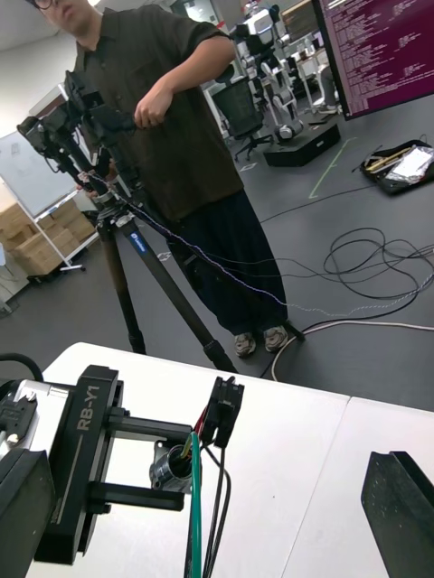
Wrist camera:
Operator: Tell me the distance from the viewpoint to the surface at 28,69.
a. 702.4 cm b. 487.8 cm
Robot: b
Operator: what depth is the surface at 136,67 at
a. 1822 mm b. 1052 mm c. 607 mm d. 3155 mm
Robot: b
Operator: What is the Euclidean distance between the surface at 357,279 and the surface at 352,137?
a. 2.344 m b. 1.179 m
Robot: a
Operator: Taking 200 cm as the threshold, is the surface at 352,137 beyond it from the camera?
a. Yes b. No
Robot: a
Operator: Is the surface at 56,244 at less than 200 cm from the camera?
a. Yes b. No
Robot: b
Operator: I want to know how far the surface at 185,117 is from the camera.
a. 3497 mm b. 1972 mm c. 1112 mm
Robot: c
